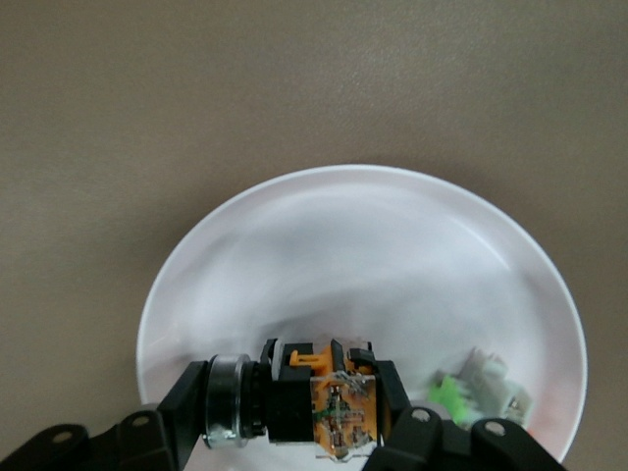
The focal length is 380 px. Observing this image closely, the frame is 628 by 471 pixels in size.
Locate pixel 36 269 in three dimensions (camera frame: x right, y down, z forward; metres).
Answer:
(-0.129, 0.015, 0.173)

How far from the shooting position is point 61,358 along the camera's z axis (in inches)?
7.19

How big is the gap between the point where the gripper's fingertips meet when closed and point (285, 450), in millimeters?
44

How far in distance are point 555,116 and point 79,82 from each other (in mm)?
189

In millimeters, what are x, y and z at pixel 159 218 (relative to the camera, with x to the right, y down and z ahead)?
(-68, -8, 164)

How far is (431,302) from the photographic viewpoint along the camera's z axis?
158 mm

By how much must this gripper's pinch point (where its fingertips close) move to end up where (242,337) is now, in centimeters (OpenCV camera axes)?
(-2.1, -1.6, 0.3)

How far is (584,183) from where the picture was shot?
14.8cm

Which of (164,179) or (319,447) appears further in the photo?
(164,179)

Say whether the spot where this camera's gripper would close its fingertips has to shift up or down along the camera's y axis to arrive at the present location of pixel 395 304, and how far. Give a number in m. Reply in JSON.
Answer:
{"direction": "up", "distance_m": 0.031}

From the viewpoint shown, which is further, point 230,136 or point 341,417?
point 230,136

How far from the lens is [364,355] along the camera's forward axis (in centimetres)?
14.2

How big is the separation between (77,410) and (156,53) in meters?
0.174

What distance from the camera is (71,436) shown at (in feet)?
0.335

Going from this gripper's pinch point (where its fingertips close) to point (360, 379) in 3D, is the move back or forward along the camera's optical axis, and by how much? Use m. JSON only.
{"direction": "back", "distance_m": 0.034}

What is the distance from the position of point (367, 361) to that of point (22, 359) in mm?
170

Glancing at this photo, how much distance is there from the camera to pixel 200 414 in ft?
0.458

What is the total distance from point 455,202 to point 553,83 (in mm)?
59

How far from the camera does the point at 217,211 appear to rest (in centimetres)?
14.3

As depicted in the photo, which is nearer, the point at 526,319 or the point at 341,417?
the point at 341,417

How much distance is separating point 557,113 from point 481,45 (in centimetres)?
3.9

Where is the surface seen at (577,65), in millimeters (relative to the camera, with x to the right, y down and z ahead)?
(97, -64, 139)

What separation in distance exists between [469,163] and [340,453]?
0.117 meters

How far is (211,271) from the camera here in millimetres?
161

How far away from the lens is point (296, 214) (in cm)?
15.2
